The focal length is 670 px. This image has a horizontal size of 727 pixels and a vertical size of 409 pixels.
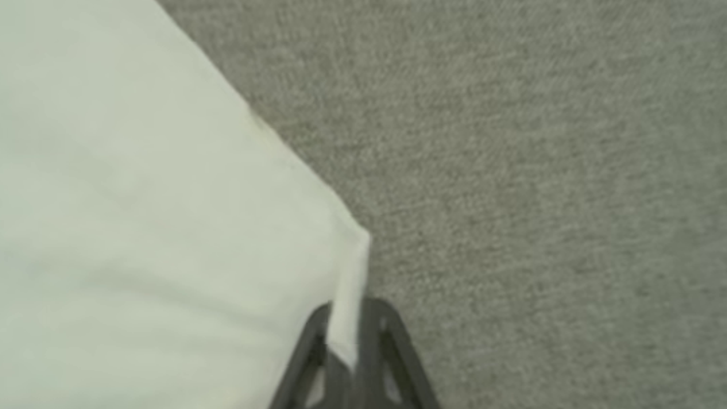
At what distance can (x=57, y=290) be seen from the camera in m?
0.095

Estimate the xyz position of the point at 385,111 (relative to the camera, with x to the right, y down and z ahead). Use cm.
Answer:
(0.3, -1.5, 11.1)

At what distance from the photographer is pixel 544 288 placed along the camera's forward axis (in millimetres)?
104

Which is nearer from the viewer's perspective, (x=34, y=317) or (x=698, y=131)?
(x=34, y=317)

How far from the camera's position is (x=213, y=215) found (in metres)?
0.100

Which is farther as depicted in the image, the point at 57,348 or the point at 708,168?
the point at 708,168

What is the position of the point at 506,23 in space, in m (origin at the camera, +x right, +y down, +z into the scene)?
(0.024, -0.031, 0.119)

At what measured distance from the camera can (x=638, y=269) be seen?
107 millimetres

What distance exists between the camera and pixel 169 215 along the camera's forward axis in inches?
3.92

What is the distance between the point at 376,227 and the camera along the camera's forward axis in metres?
0.104

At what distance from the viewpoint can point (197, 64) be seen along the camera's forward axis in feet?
0.361

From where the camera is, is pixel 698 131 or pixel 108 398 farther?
pixel 698 131

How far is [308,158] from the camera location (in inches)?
4.20

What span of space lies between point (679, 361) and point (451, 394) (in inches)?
1.42

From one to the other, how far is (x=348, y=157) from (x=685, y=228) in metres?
0.055

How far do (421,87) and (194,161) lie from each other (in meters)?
0.039

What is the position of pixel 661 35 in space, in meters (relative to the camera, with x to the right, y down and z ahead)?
(0.052, -0.029, 0.121)

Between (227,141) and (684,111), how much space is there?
77 millimetres

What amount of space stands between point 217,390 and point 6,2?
7.4cm

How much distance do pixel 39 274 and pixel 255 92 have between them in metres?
0.044

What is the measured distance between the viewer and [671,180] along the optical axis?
0.112 m
